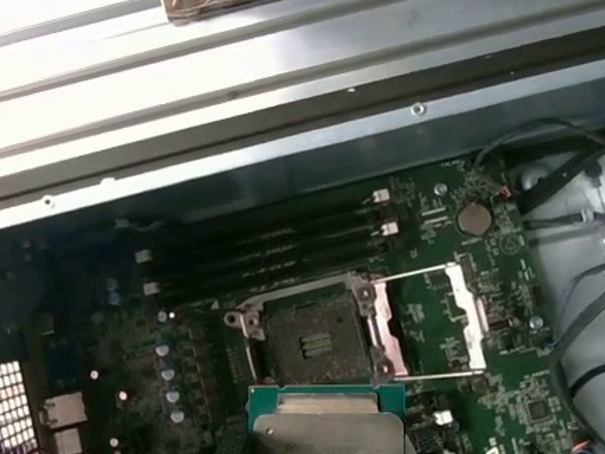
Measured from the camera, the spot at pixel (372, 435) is 15.3 cm away.
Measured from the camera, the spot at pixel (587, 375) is 33.7 cm away.
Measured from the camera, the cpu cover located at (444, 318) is 33.9 cm away.
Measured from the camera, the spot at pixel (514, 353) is 33.7 cm away.
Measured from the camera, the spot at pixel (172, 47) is 38.6 cm away.
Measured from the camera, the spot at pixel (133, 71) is 38.5 cm away.
